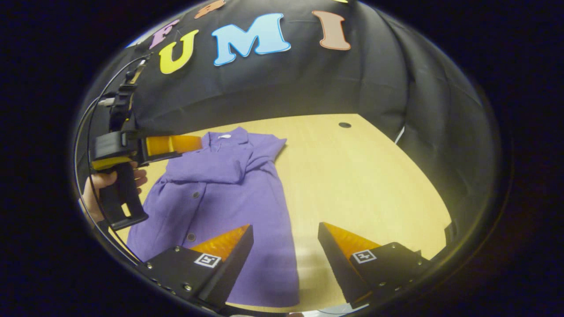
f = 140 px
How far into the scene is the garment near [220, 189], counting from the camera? 0.312 m
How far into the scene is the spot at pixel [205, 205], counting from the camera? 0.275 m
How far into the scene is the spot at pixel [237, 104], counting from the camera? 0.584 m
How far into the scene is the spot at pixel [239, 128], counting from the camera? 0.530 m
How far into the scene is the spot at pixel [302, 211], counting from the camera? 0.253 m
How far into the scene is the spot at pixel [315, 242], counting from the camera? 0.198 m
